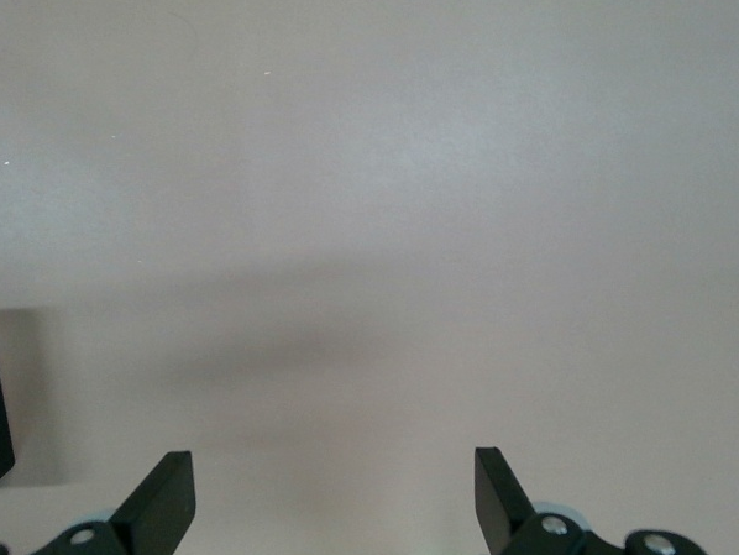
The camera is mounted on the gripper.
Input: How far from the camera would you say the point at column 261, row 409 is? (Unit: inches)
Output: Along the camera's viewing axis, the point at column 261, row 409 is 24.9 in out.
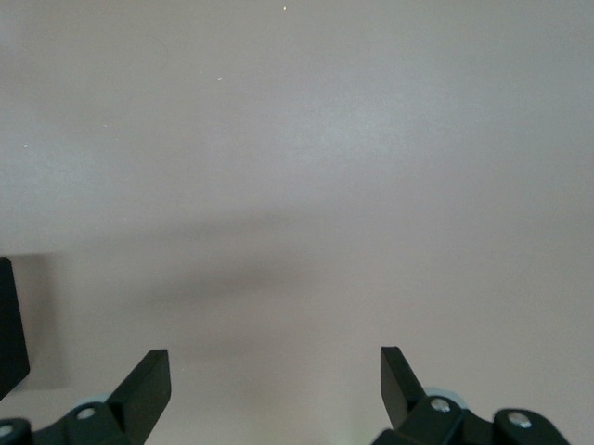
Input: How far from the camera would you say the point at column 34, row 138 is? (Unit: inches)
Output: Along the camera's viewing axis, the point at column 34, row 138 is 23.1 in out.
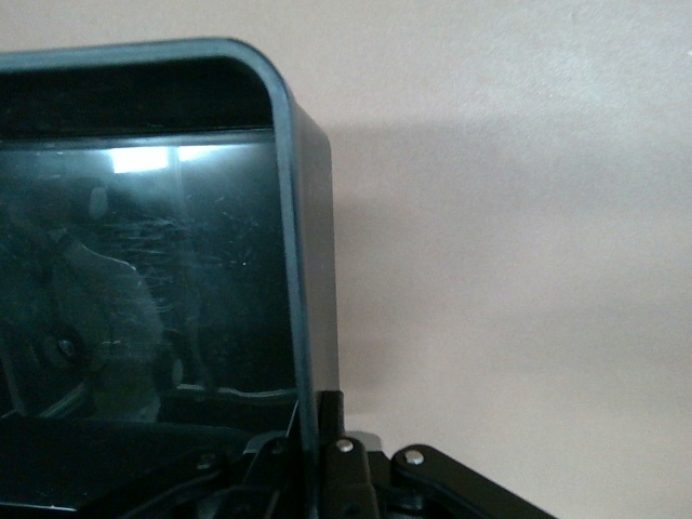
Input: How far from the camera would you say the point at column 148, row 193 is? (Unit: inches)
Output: Along the camera's viewing axis, the point at column 148, row 193 is 7.5 in out.
